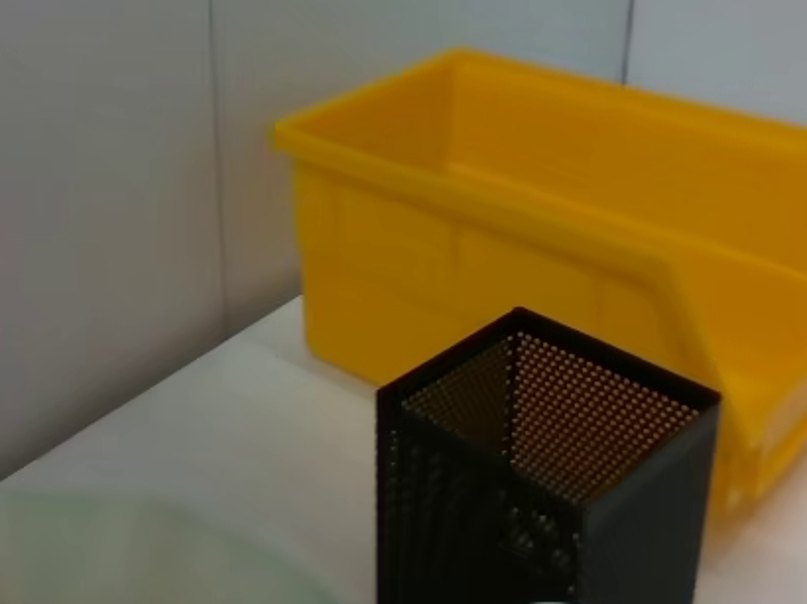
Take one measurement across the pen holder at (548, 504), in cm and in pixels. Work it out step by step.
Real span ~ 9.5 cm
Opposite edges: (376, 475), (709, 475)
Span in pixels = 709 - 376 = 333 px
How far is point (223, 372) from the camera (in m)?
0.556
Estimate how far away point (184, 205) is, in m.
0.558
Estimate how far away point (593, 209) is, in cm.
56.2
